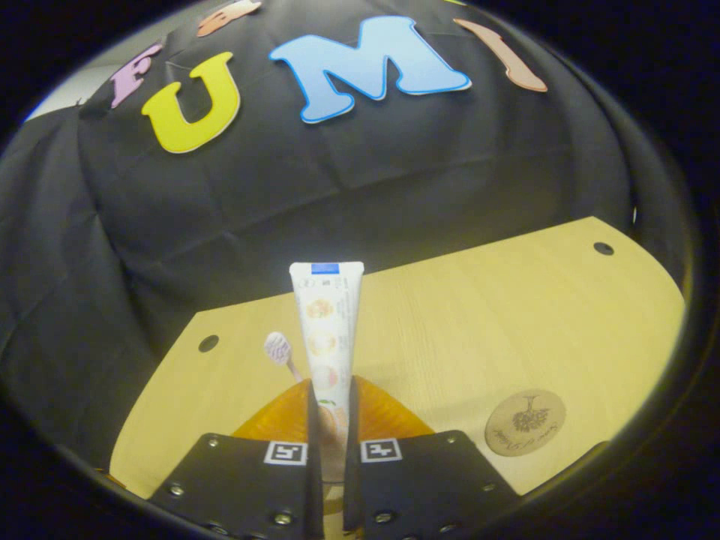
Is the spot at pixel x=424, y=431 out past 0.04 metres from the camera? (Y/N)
Y

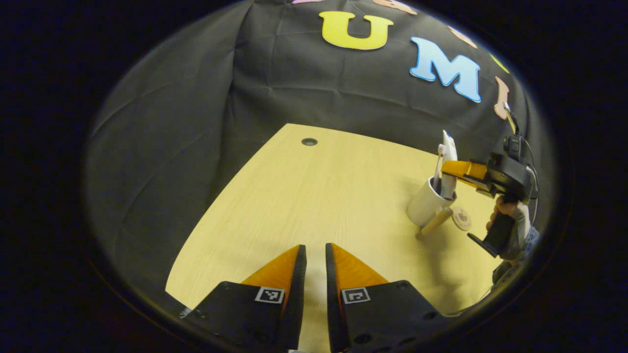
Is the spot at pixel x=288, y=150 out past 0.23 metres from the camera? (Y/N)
Y

